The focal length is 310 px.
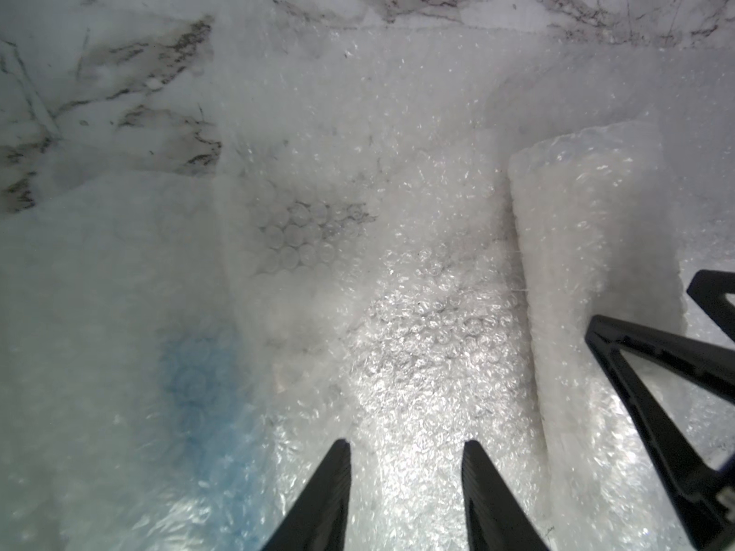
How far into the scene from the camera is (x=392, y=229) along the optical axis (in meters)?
0.17

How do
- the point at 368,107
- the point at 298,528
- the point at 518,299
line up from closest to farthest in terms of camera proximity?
the point at 298,528, the point at 368,107, the point at 518,299

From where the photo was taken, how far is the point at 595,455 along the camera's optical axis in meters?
0.14

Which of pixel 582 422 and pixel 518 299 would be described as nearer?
pixel 582 422

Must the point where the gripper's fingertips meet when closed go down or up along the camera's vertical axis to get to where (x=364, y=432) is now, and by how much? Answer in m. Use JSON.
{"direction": "down", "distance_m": 0.032}

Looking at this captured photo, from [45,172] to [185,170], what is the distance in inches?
2.01

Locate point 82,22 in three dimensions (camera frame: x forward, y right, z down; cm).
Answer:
(14.6, -11.8, -10.0)

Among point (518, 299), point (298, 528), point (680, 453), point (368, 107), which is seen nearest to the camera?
point (298, 528)

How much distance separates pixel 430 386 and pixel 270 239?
0.12 metres

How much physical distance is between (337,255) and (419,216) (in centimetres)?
5.1

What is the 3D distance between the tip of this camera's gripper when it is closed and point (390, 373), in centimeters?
8.3

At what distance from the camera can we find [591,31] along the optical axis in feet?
0.62

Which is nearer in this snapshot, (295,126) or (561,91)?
(295,126)

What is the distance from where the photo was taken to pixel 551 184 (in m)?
0.14

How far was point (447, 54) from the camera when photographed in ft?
0.57

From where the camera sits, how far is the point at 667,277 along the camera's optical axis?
0.13m

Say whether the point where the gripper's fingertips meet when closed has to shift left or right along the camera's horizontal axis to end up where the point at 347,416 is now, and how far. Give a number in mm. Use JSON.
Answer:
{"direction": "left", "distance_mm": 21}

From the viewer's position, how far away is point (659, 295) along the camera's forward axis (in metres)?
0.13

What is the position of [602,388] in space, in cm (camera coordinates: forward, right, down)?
(13.6, 11.3, 5.1)

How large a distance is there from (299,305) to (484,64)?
0.17 metres

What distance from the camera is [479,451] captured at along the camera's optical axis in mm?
84

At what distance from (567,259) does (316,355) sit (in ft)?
0.45

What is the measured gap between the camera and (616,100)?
19.4 cm

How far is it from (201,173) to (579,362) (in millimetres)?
203

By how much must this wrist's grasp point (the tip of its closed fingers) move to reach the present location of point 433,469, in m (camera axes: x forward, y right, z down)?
(0.090, 0.030, 0.059)

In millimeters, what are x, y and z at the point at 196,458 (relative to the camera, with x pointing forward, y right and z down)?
(112, -58, 59)

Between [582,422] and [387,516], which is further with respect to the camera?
[387,516]
